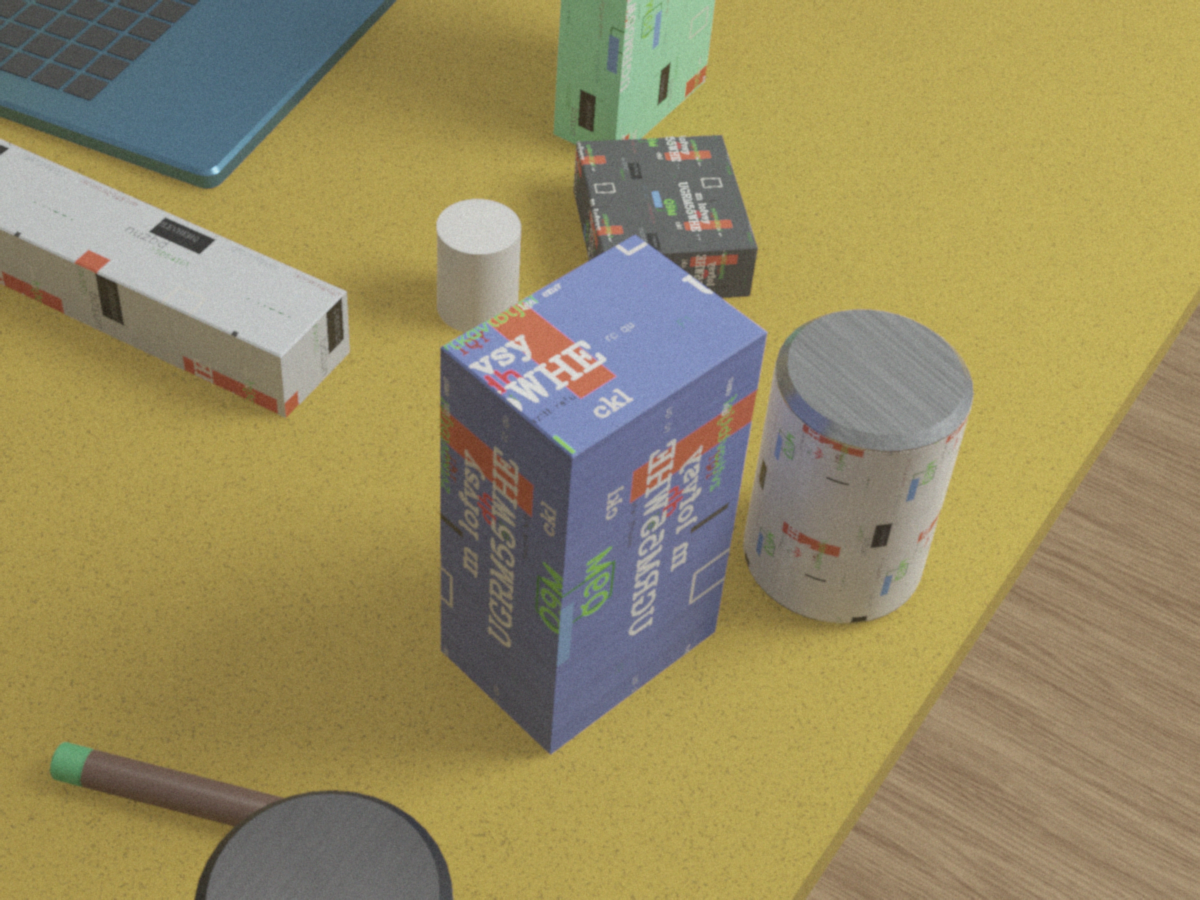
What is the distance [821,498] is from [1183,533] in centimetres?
110.8

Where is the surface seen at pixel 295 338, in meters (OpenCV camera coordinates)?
(-0.128, -0.047, 0.791)

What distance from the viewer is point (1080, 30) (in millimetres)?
1050

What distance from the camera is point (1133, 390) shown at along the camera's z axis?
86.7 centimetres

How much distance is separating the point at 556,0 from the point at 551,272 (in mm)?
225

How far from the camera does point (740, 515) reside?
2.591 feet

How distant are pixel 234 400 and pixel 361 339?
6.6 centimetres

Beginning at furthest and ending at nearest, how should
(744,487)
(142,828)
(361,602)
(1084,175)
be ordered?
(1084,175)
(744,487)
(361,602)
(142,828)

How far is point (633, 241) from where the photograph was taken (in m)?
0.65

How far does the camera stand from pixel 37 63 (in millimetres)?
950

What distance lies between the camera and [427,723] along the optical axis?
0.71 meters

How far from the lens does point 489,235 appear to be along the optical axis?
0.83 metres

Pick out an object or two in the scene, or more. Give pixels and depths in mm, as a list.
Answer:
- can (854, 464): 681 mm
- box (591, 485): 601 mm

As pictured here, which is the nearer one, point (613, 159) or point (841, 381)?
point (841, 381)

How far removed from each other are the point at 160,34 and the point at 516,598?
1.503 ft

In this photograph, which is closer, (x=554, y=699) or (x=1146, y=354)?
(x=554, y=699)

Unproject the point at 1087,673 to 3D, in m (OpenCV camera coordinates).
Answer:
(0.414, 0.190, 1.595)

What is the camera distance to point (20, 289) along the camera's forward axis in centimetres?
85.1
